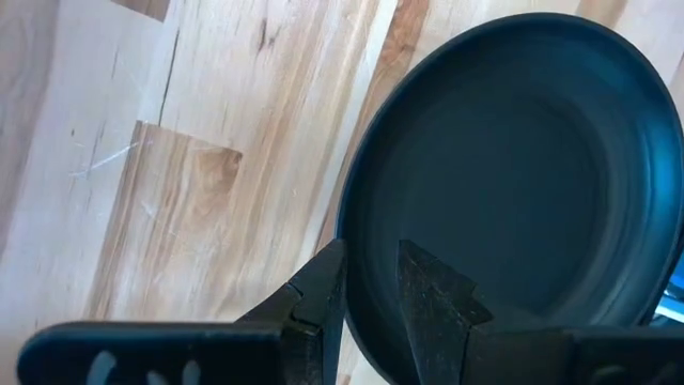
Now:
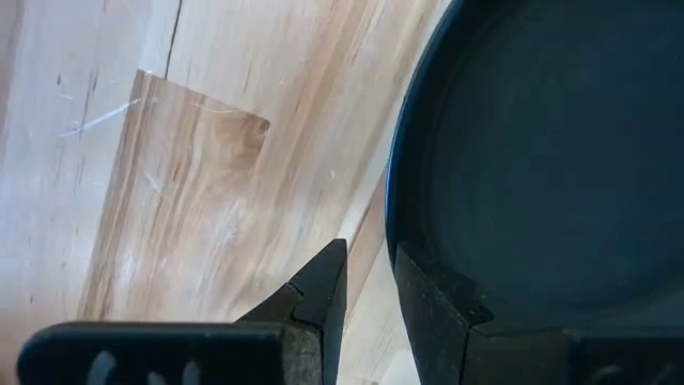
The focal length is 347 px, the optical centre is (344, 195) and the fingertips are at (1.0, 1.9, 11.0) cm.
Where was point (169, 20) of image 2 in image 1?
[162, 82]
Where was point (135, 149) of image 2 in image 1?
[133, 182]
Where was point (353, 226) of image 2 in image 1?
[314, 234]
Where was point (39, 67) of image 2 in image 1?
[56, 124]
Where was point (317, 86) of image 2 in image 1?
[277, 124]
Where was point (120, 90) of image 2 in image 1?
[122, 137]
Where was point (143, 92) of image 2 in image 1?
[141, 137]
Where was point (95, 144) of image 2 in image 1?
[100, 181]
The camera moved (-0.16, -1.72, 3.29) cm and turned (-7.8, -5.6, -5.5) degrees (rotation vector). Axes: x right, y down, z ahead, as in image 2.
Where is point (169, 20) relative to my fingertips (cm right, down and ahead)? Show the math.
Match in image 1: (162, 82)
Lens distortion: small
With the camera's turn undone = (162, 82) rotated by (7.8, 5.6, 5.5) degrees = (208, 18)
Shift in x = 208 - 169 = 39 px
Pixels from centre = 208 - 344 = -136 px
Depth = (focal length · move right - pixels from centre · move ahead) / shift = (347 · (-0.16) - (-136) · 3.29) / 39 = (-55.52 - (-447.44)) / 39 = 391.92 / 39 = 10.0 cm
Right of the camera = (x - centre x) · depth / focal length = (169 - 344) · 10.0 / 347 = -5.0 cm
Down from the camera = (y - centre y) · depth / focal length = (20 - 195) · 10.0 / 347 = -5.0 cm
Offset = (right, down, depth) - fingertips = (-5.0, -5.0, 10.0) - (1.0, 1.9, 11.0) = (-6.0, -6.9, -1.0) cm
Would the fingertips close on that exact spot? no
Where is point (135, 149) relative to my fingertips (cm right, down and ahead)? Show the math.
Match in image 1: (133, 182)
Lens distortion: small
With the camera's turn undone = (133, 182) rotated by (7.8, 5.6, 5.5) degrees = (178, 118)
Shift in x = 178 - 135 = 43 px
Pixels from centre = 178 - 344 = -166 px
Depth = (focal length · move right - pixels from centre · move ahead) / shift = (347 · (-0.16) - (-166) · 3.29) / 43 = (-55.52 - (-546.14)) / 43 = 490.62 / 43 = 11.4 cm
Right of the camera = (x - centre x) · depth / focal length = (135 - 344) · 11.4 / 347 = -6.9 cm
Down from the camera = (y - centre y) · depth / focal length = (149 - 195) · 11.4 / 347 = -1.5 cm
Offset = (right, down, depth) - fingertips = (-6.9, -1.5, 11.4) - (1.0, 1.9, 11.0) = (-7.9, -3.4, 0.4) cm
Would the fingertips close on that exact spot? no
